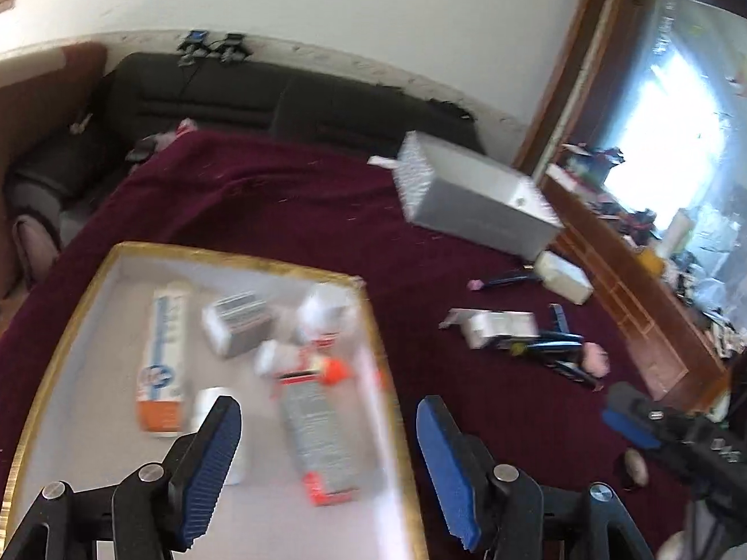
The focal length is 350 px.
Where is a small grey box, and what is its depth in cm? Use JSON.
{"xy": [235, 322], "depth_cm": 25.0}
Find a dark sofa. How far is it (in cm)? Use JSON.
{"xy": [267, 99], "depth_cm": 124.9}
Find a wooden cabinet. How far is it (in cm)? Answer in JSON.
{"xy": [628, 294], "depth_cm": 85.2}
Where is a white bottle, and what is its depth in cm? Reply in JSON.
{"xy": [324, 311], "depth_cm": 26.1}
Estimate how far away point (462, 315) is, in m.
0.365
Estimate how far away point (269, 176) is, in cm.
51.7
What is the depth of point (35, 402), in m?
0.147
